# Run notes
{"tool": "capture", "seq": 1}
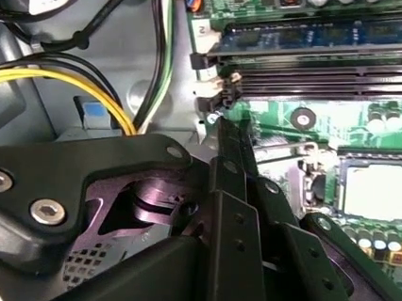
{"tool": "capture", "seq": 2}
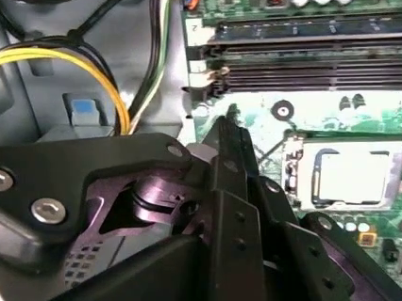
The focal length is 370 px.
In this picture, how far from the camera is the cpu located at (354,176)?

Around 205 mm.

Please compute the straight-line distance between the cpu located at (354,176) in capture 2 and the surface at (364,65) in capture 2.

Roughly 62 mm in a straight line.

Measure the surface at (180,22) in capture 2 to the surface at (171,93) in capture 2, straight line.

About 41 mm apart.

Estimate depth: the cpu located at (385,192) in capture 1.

179 mm from the camera.

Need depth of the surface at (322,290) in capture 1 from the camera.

80 mm, roughly.

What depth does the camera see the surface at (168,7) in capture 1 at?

Around 161 mm.

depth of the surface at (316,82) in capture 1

I'd estimate 161 mm.

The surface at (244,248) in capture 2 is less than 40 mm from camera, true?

no

